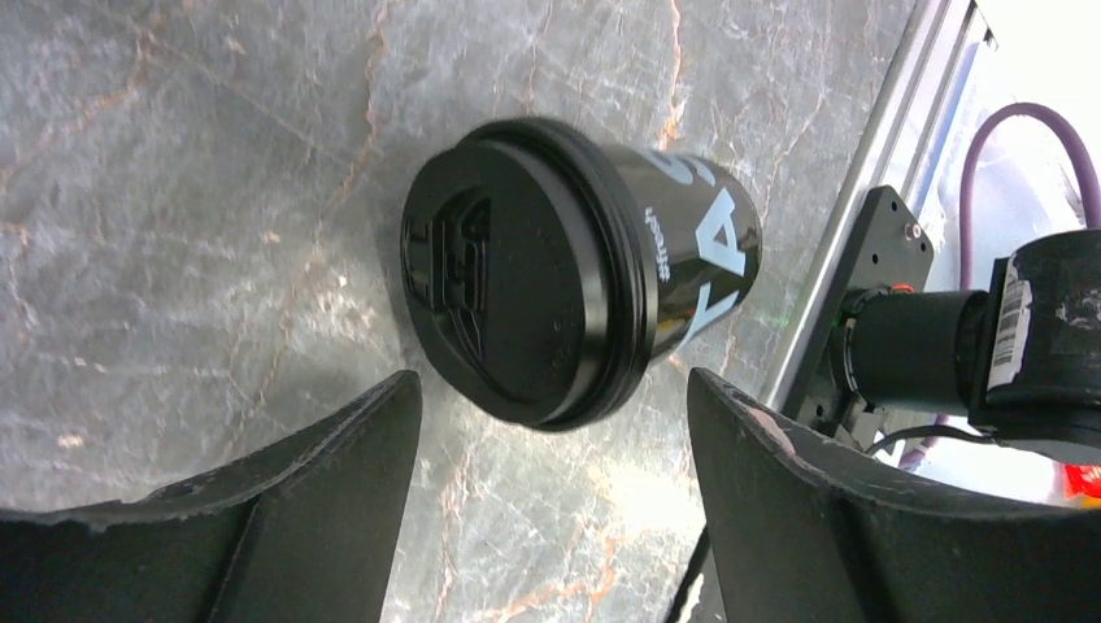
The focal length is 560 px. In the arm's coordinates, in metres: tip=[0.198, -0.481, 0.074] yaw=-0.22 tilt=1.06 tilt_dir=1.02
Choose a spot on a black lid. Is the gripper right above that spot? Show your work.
Black lid: at (525, 271)
Where the gripper would land: (552, 383)
Gap right in the image ~ -0.012 m
Gap up in the image ~ 0.028 m
Image right, in the arm's axes = (cos(yaw), sin(yaw)) = (cos(-0.22), sin(-0.22)) = (0.976, -0.218)
Image up, in the arm's axes = (-sin(yaw), cos(yaw)) = (0.218, 0.976)
Move = gap right * image right + gap up * image up = -0.012 * (0.976, -0.218) + 0.028 * (0.218, 0.976) = (-0.006, 0.030) m
Goal = tip + move = (0.198, -0.481) + (-0.006, 0.030) = (0.192, -0.451) m
Distance to move = sqrt((-0.006)**2 + 0.030**2) = 0.031 m
Lined up (within 0.02 m)? 0.031 >= 0.02, so no
